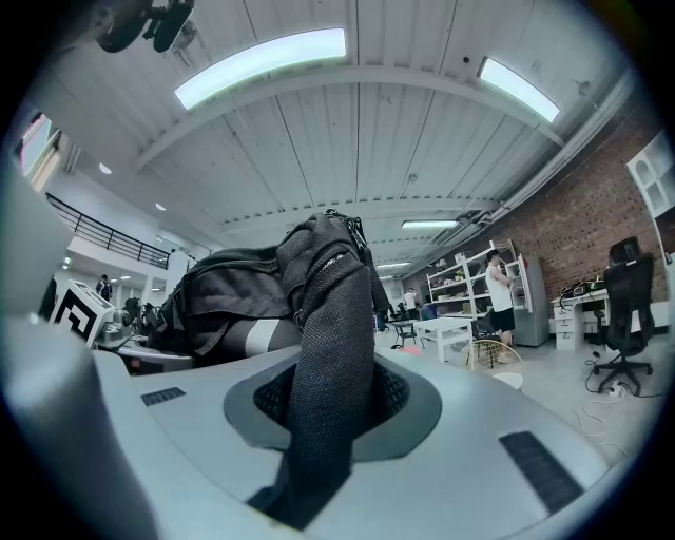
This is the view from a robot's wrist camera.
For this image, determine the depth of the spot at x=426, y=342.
3.53 m
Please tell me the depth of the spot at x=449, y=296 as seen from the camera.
4.30 m
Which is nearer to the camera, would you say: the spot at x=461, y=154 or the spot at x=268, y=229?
the spot at x=461, y=154
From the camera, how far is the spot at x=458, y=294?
3.66 m
